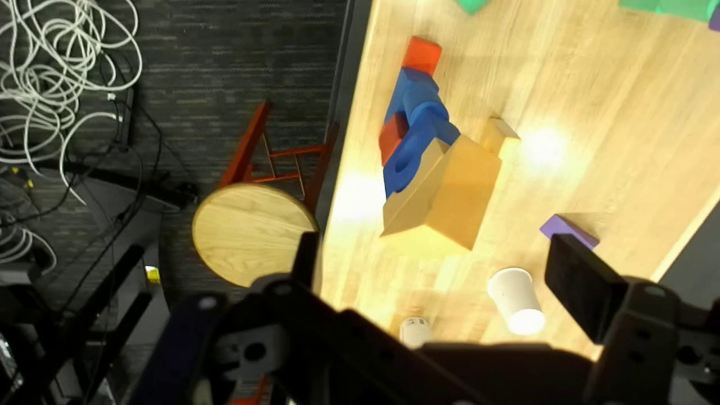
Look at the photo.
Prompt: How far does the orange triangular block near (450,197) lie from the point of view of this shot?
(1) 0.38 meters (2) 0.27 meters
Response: (2)

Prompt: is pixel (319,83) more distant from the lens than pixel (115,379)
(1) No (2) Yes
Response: (1)

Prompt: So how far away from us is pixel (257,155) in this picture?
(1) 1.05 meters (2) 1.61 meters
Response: (2)

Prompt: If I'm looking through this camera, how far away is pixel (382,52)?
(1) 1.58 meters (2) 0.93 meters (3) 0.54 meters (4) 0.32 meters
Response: (3)

